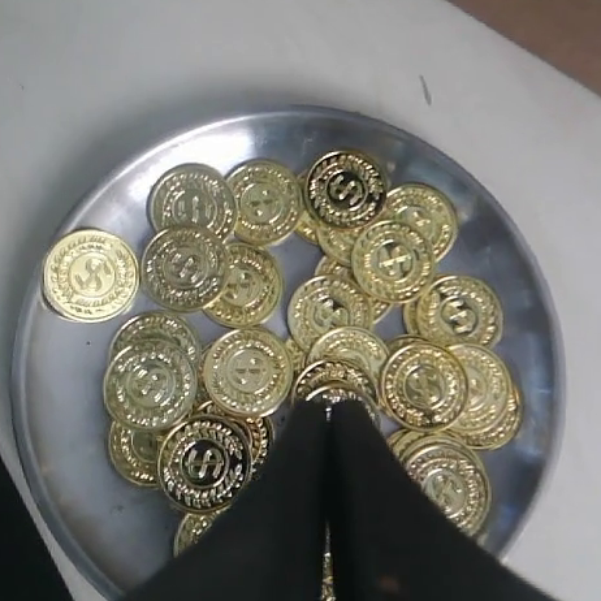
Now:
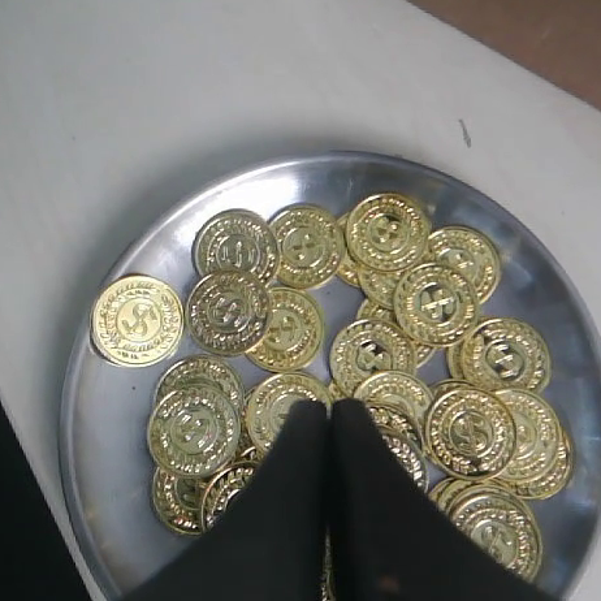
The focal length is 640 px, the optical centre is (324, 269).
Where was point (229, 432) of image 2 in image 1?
[186, 387]
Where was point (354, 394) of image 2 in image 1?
[311, 350]
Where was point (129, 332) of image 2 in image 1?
[82, 287]
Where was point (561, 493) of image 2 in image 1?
[510, 443]
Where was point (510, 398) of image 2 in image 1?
[463, 353]
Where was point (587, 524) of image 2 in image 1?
[533, 472]
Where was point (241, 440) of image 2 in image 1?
[198, 394]
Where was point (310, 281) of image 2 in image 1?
[268, 237]
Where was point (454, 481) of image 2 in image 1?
[408, 433]
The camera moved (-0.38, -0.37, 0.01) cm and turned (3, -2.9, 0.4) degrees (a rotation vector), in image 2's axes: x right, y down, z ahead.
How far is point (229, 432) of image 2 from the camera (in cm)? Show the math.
In image 1: (186, 387)
Lens distortion: small
Corrected for the turn = (186, 387) rotated by (-3, 2.9, -0.4) degrees = (219, 422)
Shift in x = 219 − 229 = -10 px
Pixels from centre = 219 − 324 = -105 px
Depth = (focal length × move right − pixels from centre × move ahead) / shift = (640 × (-0.38) − (-105) × 0.01) / (-10) = (-243.2 − (-1.05)) / (-10) = -242.15 / (-10) = 24.2 cm
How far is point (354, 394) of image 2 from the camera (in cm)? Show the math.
In image 1: (311, 350)
Lens distortion: small
Corrected for the turn = (311, 350) rotated by (-3, 2.9, -0.4) degrees = (344, 384)
Shift in x = 344 − 354 = -10 px
Pixels from centre = 344 − 324 = 20 px
Depth = (focal length × move right − pixels from centre × move ahead) / shift = (640 × (-0.38) − 20 × 0.01) / (-10) = (-243.2 − 0.2) / (-10) = -243.4 / (-10) = 24.3 cm
